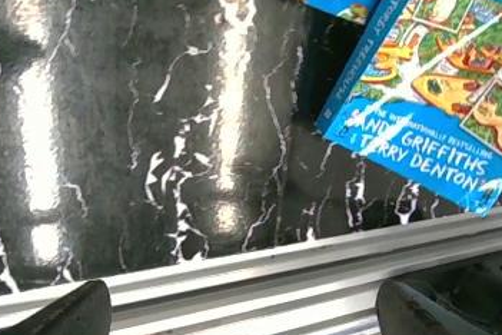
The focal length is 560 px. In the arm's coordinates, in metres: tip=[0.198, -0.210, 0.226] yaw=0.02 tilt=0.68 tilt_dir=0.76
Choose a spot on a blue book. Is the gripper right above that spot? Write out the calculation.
Blue book: pixel (448, 88)
Going straight down, the gripper lands at: (57, 117)
Gap right in the picture ≈ 0.241 m
Gap up in the picture ≈ 0.009 m
Picture right, in the arm's axes = (cos(yaw), sin(yaw)) = (cos(0.02), sin(0.02)) = (1.000, 0.020)
Picture up, in the arm's axes = (-sin(yaw), cos(yaw)) = (-0.020, 1.000)
Move = gap right * picture right + gap up * picture up = 0.241 * (1.000, 0.020) + 0.009 * (-0.020, 1.000) = (0.241, 0.014) m
Goal = tip + move = (0.198, -0.210) + (0.241, 0.014) = (0.439, -0.196) m
Distance to move = sqrt(0.241^2 + 0.014^2) = 0.241 m
Lined up (within 0.02 m)? 0.241 >= 0.02, so no
